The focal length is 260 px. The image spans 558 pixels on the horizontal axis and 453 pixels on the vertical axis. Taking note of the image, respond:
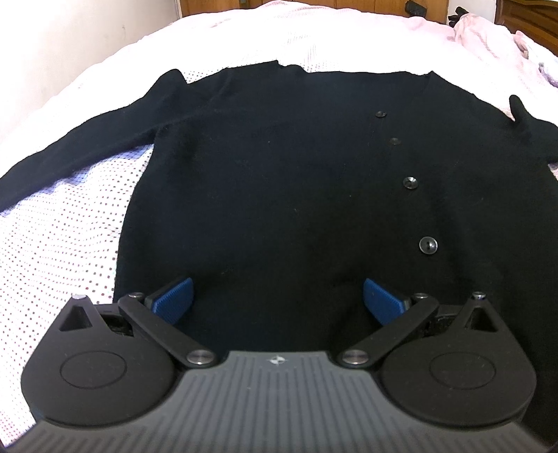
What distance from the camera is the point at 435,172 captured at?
0.200 m

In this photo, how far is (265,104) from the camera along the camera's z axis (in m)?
0.275

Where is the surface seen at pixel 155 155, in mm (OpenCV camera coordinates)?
(-115, -66, 223)

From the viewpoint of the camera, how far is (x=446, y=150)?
8.69 inches

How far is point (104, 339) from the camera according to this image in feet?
0.196

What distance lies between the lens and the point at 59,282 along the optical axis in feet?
0.498

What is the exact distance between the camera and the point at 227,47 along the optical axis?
489mm

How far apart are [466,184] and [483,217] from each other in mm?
39

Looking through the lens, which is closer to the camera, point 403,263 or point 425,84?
point 403,263

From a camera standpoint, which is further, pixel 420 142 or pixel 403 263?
pixel 420 142

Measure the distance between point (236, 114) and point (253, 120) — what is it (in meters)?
0.022

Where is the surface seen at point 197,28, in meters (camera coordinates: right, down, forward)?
(-0.319, -0.771, 0.781)

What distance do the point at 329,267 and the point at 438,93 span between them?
0.342 m

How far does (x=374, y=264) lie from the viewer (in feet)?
0.498

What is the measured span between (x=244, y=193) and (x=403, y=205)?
0.390 ft

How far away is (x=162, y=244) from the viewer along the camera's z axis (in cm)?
16.8

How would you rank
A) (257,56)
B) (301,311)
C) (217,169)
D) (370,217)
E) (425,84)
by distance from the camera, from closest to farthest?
(301,311) → (370,217) → (217,169) → (425,84) → (257,56)

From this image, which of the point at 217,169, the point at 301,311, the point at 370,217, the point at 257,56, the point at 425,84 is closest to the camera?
the point at 301,311

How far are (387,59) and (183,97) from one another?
38.7cm

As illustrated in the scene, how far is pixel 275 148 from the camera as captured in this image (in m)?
0.228

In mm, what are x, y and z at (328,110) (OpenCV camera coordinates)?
(53, -127, 266)

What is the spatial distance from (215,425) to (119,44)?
294.4 centimetres

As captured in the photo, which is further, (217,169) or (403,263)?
(217,169)
